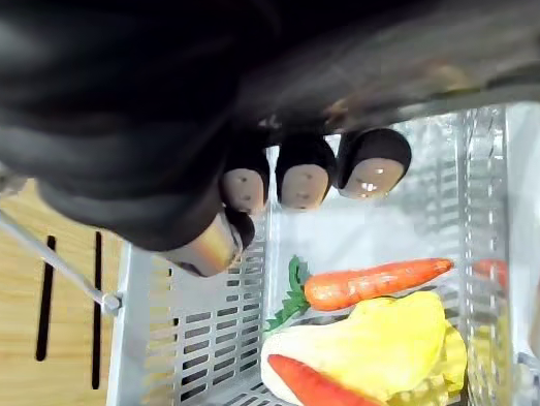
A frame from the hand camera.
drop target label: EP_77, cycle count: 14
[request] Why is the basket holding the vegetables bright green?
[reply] It isn't green, the basket is a light grey plastic one with slotted sides.
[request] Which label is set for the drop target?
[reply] The drop target label is EP_77.
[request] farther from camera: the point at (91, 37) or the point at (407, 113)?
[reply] point at (407, 113)
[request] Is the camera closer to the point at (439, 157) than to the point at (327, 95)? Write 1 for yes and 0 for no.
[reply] 0
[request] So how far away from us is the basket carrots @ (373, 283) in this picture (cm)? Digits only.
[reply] 27.7
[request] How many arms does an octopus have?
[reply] An octopus has eight arms.
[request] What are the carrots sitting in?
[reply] They're in a light grey plastic basket with slotted sides.
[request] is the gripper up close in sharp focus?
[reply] No, it's blurry
